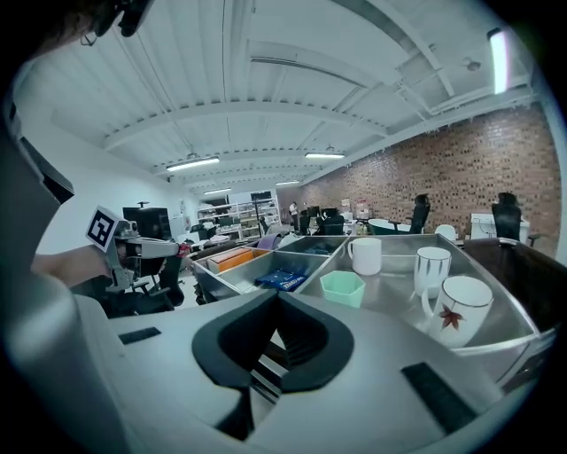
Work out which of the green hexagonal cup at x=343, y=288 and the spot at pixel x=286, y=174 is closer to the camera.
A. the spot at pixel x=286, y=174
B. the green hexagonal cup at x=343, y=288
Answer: B. the green hexagonal cup at x=343, y=288
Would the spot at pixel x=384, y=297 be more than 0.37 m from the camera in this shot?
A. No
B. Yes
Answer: A. No
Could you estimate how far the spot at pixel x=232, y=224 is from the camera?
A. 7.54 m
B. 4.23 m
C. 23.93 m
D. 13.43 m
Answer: B. 4.23 m
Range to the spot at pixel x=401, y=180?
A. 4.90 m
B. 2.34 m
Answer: B. 2.34 m
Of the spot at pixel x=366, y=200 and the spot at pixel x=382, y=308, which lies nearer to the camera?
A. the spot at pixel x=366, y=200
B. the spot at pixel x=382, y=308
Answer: B. the spot at pixel x=382, y=308
